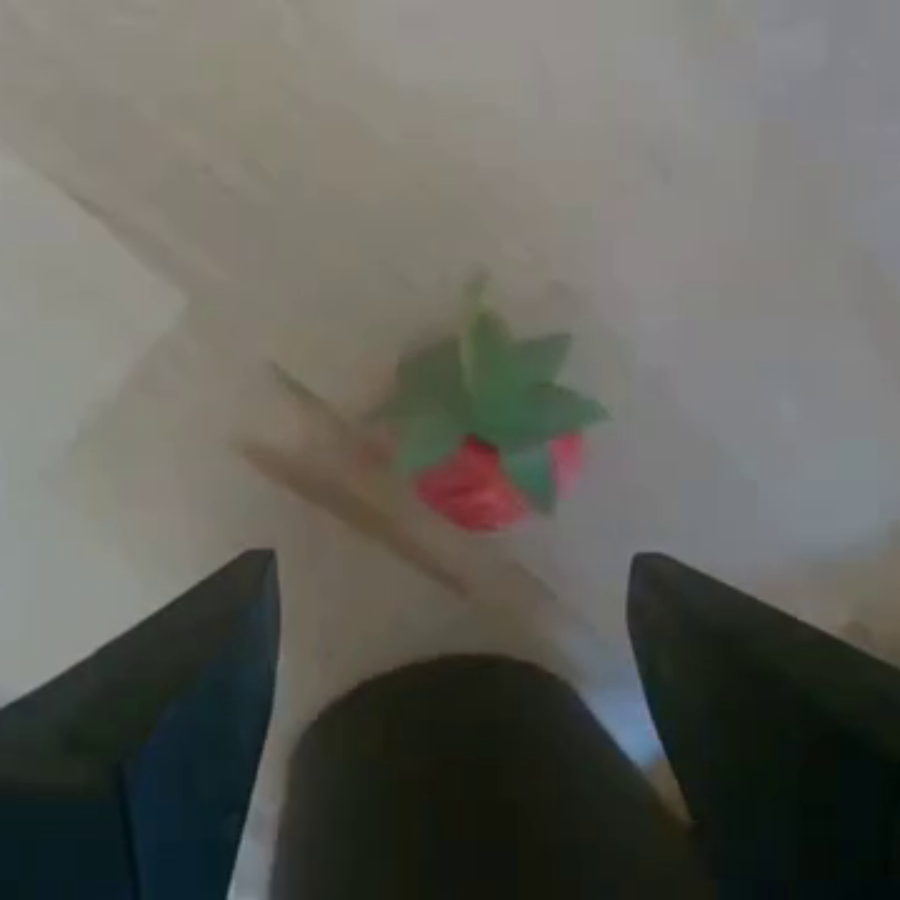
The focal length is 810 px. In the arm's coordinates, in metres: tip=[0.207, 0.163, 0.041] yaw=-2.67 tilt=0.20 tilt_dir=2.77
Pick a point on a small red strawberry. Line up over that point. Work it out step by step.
Small red strawberry: at (483, 413)
Going straight down, the gripper lands at: (426, 444)
Error right in the image ≈ 0.010 m
Error up in the image ≈ 0.005 m
Image right, in the arm's axes = (cos(yaw), sin(yaw)) = (cos(-2.67), sin(-2.67)) = (-0.891, -0.454)
Image up, in the arm's axes = (-sin(yaw), cos(yaw)) = (0.454, -0.891)
Move = error right * image right + error up * image up = 0.010 * (-0.891, -0.454) + 0.005 * (0.454, -0.891) = (-0.007, -0.009) m
Goal = tip + move = (0.207, 0.163) + (-0.007, -0.009) = (0.200, 0.154) m
Distance to move = sqrt((-0.007)^2 + (-0.009)^2) = 0.011 m
Lined up before the move (within 0.02 m)? 0.011 < 0.02, so yes
